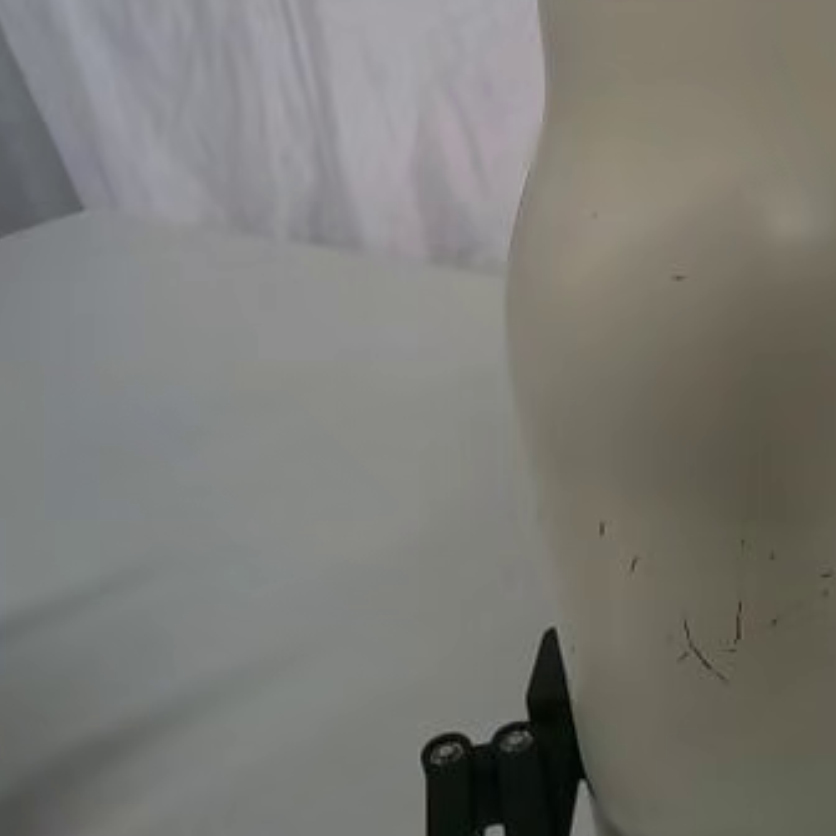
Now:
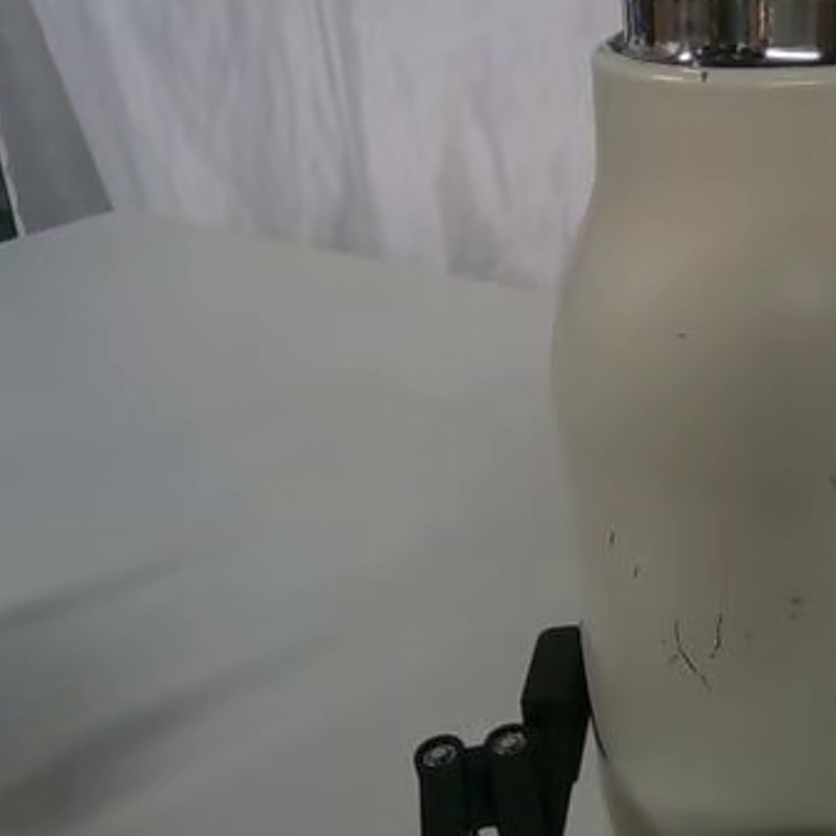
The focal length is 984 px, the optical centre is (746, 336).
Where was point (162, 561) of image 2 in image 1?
[125, 566]
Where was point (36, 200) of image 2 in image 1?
[4, 203]
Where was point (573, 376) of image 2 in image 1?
[520, 326]
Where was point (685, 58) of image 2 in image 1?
out of view
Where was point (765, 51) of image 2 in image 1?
out of view
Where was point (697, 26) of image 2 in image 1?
out of view
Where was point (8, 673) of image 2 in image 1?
out of view
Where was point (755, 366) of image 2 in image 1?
[729, 301]
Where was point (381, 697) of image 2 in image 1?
[356, 702]
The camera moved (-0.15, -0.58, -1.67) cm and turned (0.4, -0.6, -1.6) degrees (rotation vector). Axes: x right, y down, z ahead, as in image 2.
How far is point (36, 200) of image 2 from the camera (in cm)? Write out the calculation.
Match in image 1: (4, 203)
Lens distortion: too large to triangulate
Depth ≈ 90.8 cm
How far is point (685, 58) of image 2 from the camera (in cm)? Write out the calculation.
Match in image 1: out of view, so can't triangulate
Depth ≈ 11.0 cm
